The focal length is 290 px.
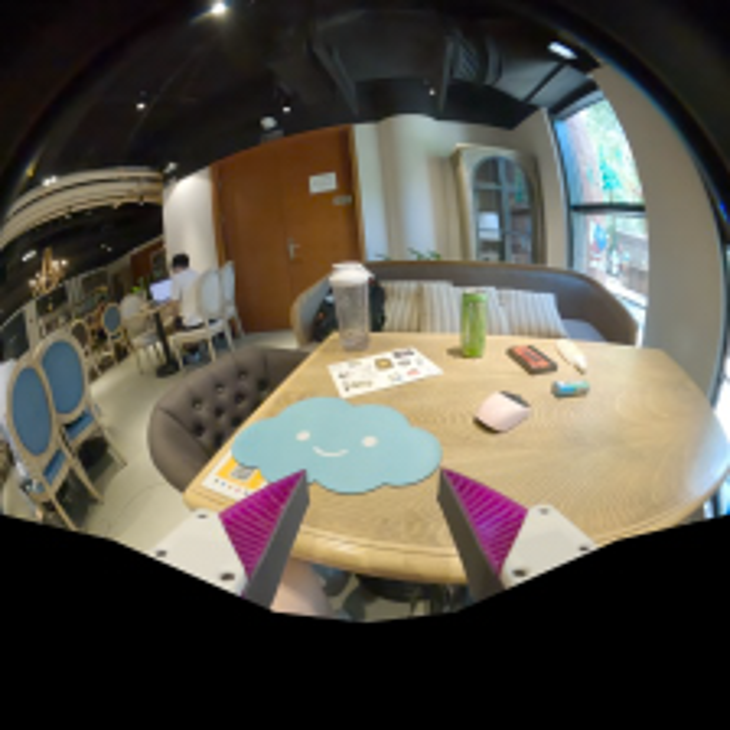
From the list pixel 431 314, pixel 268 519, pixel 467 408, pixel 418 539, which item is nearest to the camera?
pixel 268 519

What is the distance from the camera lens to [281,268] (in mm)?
3143

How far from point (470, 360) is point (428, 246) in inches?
98.01

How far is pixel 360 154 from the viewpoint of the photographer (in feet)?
8.01

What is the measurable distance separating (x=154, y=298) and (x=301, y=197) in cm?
196.2

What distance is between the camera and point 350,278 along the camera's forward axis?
627 millimetres

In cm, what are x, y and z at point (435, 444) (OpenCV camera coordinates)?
(9.8, 11.3, 38.1)

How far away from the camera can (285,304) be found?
331.3 centimetres

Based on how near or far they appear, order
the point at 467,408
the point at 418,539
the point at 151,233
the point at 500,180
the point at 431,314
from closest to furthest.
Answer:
1. the point at 418,539
2. the point at 467,408
3. the point at 431,314
4. the point at 500,180
5. the point at 151,233

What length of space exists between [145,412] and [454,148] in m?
3.95

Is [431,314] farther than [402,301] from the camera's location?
No

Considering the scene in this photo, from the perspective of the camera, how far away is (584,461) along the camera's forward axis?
0.950ft

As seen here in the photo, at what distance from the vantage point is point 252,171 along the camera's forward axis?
2.67 metres

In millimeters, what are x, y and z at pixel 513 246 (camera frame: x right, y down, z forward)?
(1472, -1177, 2387)

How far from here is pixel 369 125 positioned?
2292 millimetres

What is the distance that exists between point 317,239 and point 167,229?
7.343ft

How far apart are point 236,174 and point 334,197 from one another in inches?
53.99

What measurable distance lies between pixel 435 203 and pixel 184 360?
3.13 m

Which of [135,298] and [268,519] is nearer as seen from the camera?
[268,519]

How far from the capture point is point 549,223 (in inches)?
80.06

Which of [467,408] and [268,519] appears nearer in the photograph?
[268,519]

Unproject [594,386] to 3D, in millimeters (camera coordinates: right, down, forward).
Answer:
(476, 46, 445)

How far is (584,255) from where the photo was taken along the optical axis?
1762 millimetres
